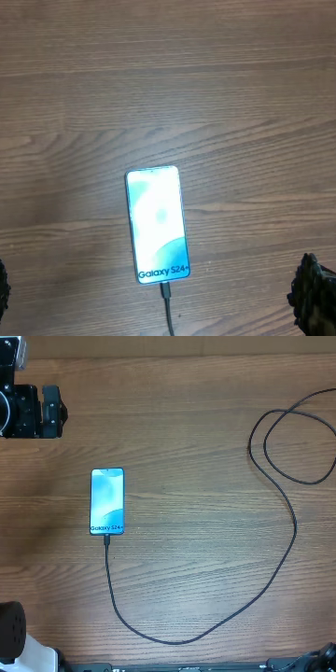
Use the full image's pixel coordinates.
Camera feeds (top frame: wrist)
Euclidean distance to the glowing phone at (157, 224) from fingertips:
33 centimetres
